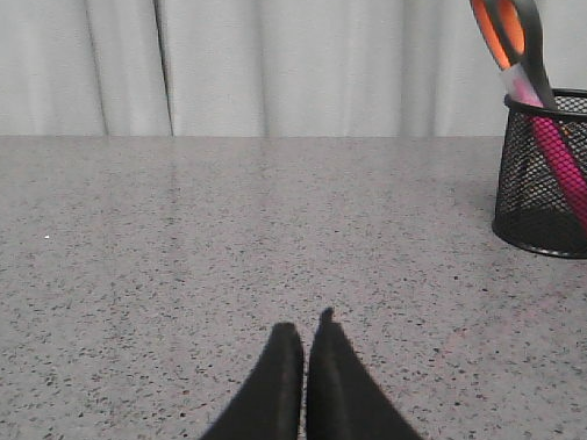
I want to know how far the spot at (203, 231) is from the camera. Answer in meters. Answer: 0.41 meters
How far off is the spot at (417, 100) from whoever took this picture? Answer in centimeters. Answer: 67 centimeters
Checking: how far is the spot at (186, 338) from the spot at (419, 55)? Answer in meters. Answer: 0.48 meters
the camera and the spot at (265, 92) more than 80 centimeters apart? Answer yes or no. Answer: No
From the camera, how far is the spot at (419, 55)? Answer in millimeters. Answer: 649 millimeters
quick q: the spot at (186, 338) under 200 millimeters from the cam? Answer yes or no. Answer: No
